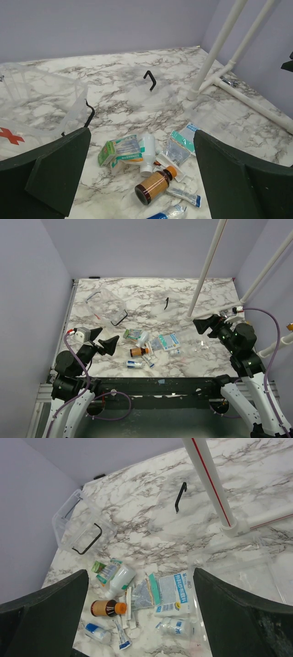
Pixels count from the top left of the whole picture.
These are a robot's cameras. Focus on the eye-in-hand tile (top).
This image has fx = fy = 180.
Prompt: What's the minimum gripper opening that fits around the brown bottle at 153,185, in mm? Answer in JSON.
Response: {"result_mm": 42}

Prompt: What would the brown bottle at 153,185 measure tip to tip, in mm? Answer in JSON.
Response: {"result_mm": 103}

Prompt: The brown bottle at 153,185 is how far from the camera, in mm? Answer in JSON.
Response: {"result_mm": 372}

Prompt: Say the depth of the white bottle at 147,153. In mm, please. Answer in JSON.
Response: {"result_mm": 422}

